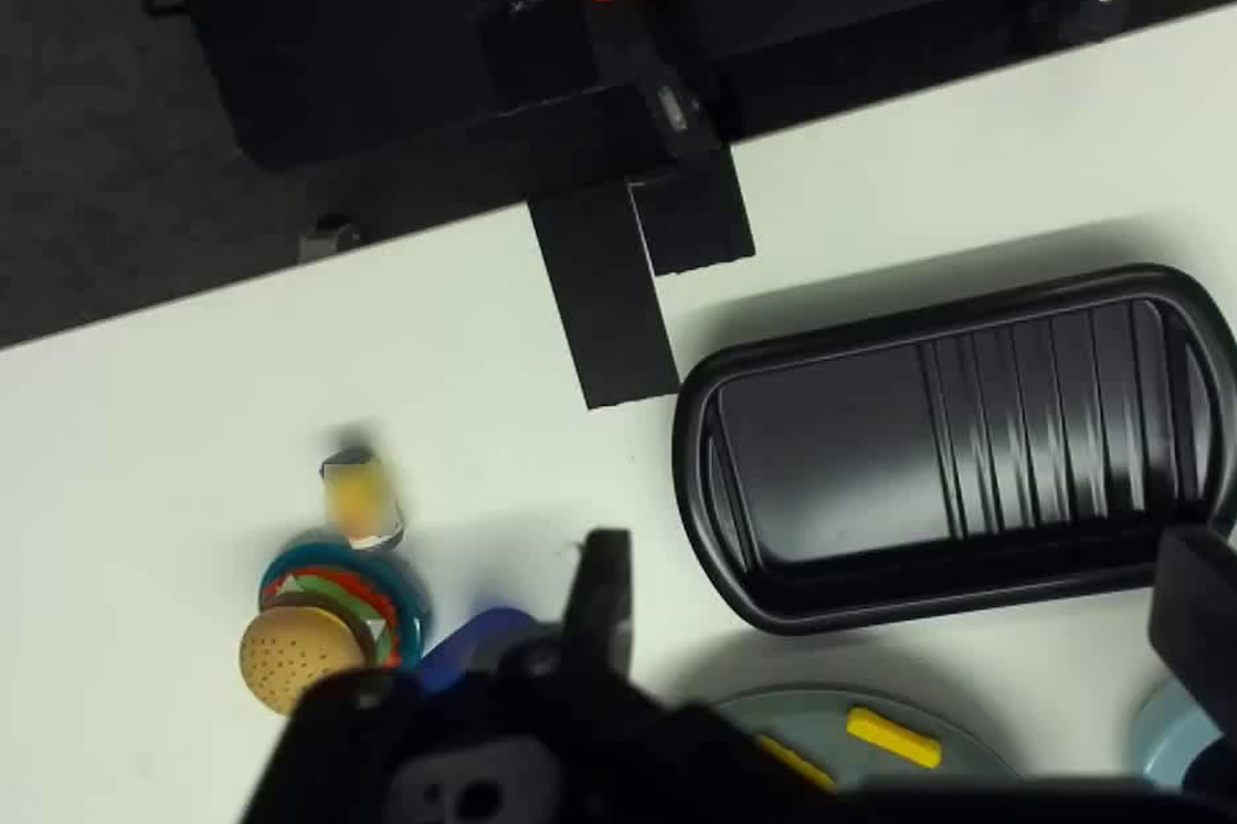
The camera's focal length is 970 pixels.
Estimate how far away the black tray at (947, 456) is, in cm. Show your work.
Actual size ≈ 14.9 cm
Edges: (935, 307), (996, 605)
Size in the image = √((996 − 935)² + (605 − 307)²) = 304 px
Distance = focal length × actual size ÷ size in the image = 970 × 14.9 ÷ 304 = 47.5 cm
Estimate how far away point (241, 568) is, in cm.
56.6
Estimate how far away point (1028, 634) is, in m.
0.506
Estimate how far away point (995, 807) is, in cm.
9.4
